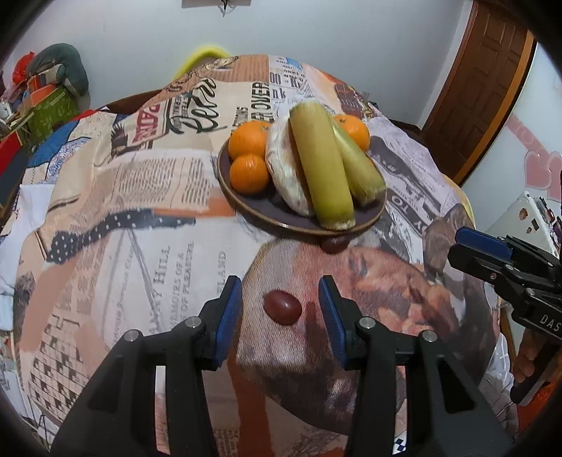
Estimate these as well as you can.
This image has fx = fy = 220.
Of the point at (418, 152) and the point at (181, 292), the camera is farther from the point at (418, 152).
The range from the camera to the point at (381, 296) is 0.16 metres.
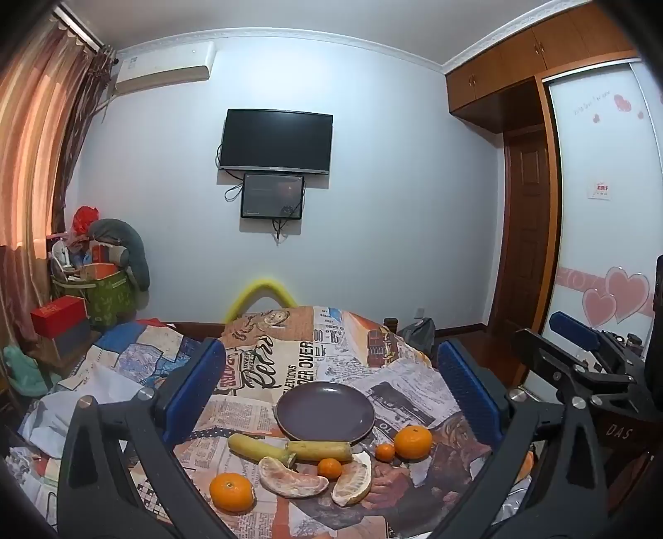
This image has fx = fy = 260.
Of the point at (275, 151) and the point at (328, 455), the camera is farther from the point at (275, 151).
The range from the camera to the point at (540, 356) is 0.09 metres.
